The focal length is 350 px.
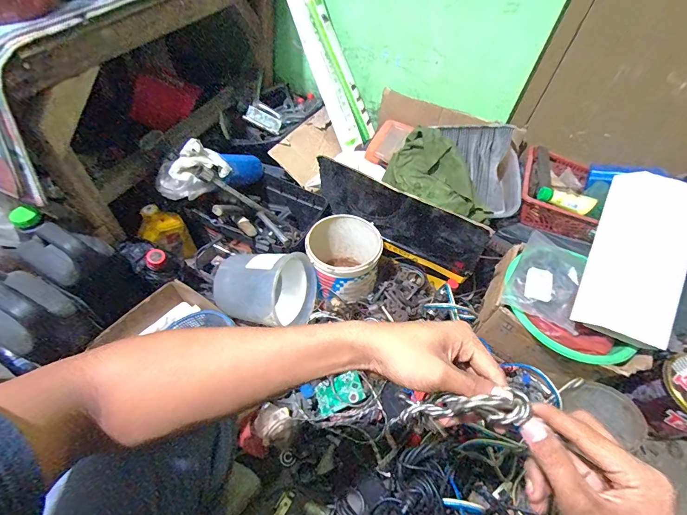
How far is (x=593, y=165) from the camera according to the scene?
2.958 feet

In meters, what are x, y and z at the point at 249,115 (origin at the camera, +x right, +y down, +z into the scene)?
(-0.261, -0.397, 0.963)

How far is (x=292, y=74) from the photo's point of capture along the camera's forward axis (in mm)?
1053

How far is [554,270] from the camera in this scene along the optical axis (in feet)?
2.468

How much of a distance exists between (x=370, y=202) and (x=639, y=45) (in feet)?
2.113

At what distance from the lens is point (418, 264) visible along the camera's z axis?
2.939ft

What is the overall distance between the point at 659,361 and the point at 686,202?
0.331m

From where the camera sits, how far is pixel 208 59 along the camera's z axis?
87.1cm

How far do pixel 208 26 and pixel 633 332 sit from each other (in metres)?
1.092

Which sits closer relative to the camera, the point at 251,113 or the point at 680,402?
the point at 680,402

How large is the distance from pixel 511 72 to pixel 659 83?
0.979ft

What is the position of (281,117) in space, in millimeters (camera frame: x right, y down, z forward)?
(-182, -410, 1011)

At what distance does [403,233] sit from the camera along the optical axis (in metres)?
0.819

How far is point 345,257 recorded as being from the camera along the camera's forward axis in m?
0.998

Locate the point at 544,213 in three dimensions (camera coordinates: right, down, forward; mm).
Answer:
(485, -106, 833)

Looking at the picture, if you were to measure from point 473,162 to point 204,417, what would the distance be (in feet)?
2.517

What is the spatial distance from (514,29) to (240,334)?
895 mm

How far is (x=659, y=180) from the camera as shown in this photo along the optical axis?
0.688 meters

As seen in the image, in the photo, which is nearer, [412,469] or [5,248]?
[412,469]

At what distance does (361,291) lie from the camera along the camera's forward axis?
0.853 m

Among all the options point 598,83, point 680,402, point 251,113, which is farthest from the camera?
point 251,113

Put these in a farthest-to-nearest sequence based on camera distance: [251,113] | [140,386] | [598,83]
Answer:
[251,113] > [598,83] > [140,386]
